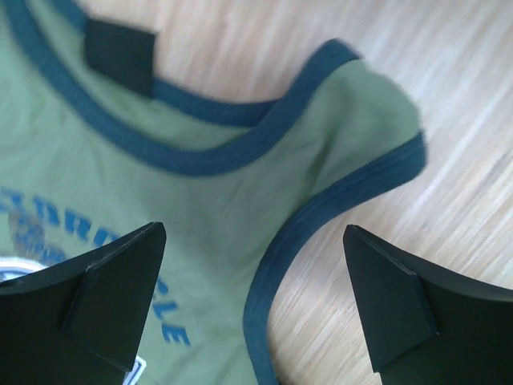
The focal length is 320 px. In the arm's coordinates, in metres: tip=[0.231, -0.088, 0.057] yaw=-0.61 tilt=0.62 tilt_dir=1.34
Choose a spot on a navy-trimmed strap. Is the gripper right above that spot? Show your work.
Navy-trimmed strap: pixel (353, 160)
Spot straight below the gripper: (272, 199)
Offset right in the image ≈ 0.044 m
Offset up in the image ≈ 0.028 m
Image right, in the arm's axes = (cos(yaw), sin(yaw)) = (cos(-0.61), sin(-0.61)) = (0.820, -0.573)
Image up, in the arm's axes = (-sin(yaw), cos(yaw)) = (0.573, 0.820)
Move = offset right × image right + offset up × image up = 0.044 × (0.820, -0.573) + 0.028 × (0.573, 0.820) = (0.052, -0.002) m
Goal = tip + move = (0.231, -0.088) + (0.052, -0.002) = (0.283, -0.090) m
Distance to move = √(0.052² + (-0.002)²) = 0.052 m
Lined up (within 0.02 m)? 0.052 ≥ 0.02, so no
